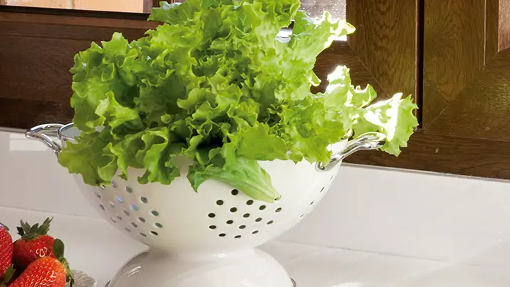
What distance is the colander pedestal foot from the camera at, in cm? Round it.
185 centimeters
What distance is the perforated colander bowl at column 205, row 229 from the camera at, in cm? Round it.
185 centimeters
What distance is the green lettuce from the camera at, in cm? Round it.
181 centimeters
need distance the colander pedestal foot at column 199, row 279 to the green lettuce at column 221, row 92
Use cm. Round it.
15 centimeters
